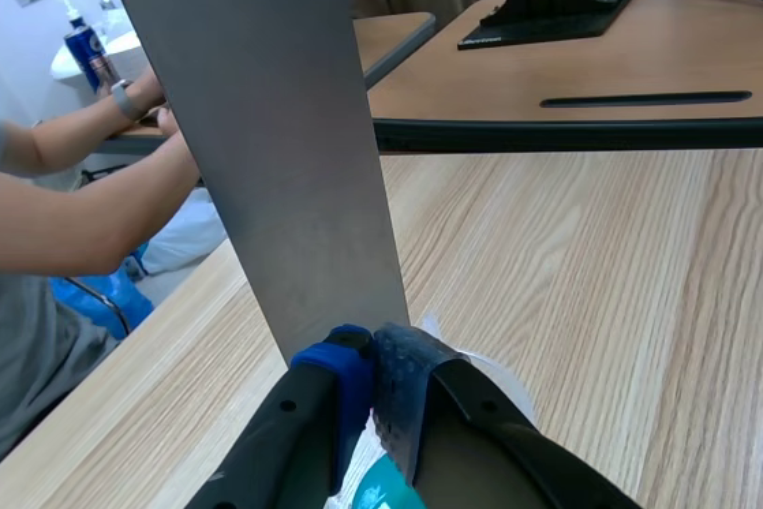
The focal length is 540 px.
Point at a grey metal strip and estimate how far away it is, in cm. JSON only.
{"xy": [254, 63], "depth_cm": 10.4}
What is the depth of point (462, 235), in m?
0.43
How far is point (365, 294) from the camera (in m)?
0.16
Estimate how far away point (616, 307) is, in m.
0.33
